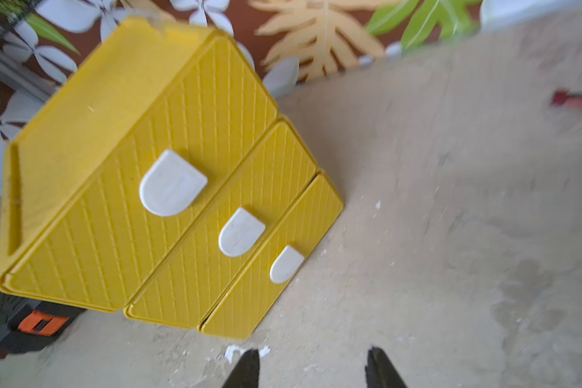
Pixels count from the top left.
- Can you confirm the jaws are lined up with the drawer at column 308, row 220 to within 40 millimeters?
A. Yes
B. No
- B. No
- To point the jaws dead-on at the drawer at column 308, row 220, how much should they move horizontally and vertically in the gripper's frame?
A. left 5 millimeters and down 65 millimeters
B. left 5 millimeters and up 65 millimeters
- A. left 5 millimeters and down 65 millimeters
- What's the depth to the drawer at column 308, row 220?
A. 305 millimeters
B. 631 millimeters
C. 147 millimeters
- A. 305 millimeters
